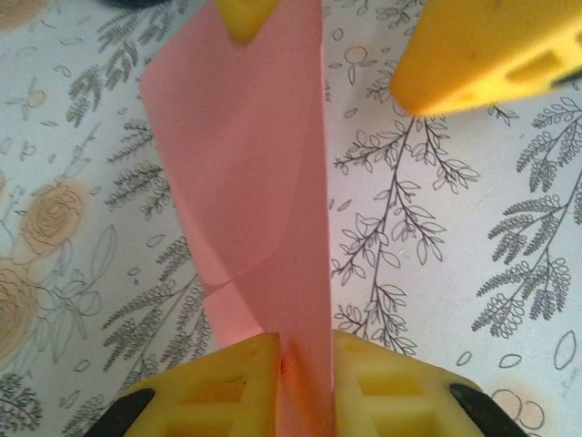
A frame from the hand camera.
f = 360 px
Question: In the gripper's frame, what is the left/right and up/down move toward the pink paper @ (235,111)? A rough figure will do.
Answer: 2 centimeters left, 5 centimeters up

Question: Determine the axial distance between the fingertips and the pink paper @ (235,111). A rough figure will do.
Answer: About 6 centimeters

